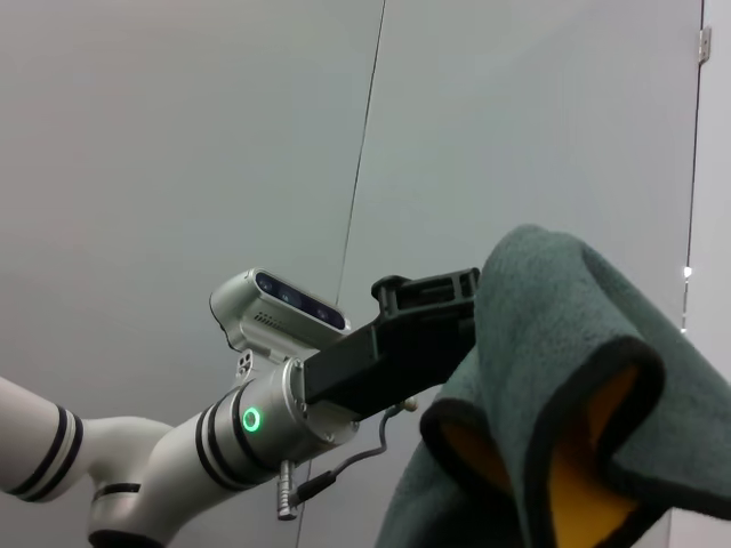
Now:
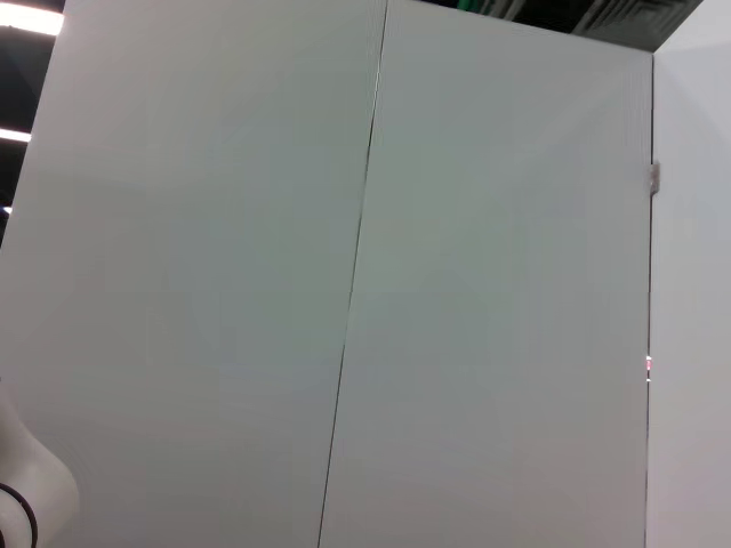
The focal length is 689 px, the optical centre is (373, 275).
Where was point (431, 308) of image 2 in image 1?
[449, 168]
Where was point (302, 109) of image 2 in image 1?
out of view
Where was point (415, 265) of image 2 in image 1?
[432, 118]
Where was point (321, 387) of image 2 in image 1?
[322, 249]
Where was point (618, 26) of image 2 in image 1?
out of view
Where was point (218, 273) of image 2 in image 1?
[203, 111]
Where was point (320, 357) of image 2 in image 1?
[321, 216]
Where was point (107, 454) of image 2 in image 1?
[71, 311]
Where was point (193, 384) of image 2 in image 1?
[173, 236]
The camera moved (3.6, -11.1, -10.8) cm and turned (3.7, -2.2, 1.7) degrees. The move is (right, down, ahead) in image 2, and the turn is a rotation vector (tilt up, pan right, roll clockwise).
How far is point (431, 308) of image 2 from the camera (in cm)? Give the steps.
In image 1: (449, 168)
Lens distortion: small
Corrected for the turn = (449, 168) rotated by (-3.7, 2.2, -1.7) degrees = (473, 210)
Shift in y = 210 − 308 = -98 px
Pixels from centre = 210 − 275 = -65 px
Depth = (focal length × move down − pixels from centre × move ahead) ÷ shift = (689 × (-11.1) − (-65) × (-10.8)) ÷ (-98) = (-7647.9 − 702) ÷ (-98) = -8349.9 ÷ (-98) = 85.2 cm
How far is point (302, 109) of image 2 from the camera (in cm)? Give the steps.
In image 1: out of view, so can't triangulate
Depth ≈ 88.6 cm
